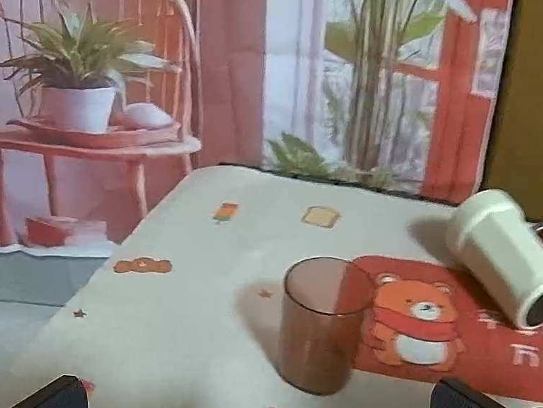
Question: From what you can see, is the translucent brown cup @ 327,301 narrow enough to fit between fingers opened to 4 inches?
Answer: Yes.

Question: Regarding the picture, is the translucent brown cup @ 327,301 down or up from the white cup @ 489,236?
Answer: down

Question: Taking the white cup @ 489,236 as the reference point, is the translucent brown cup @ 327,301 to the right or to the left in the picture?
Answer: left

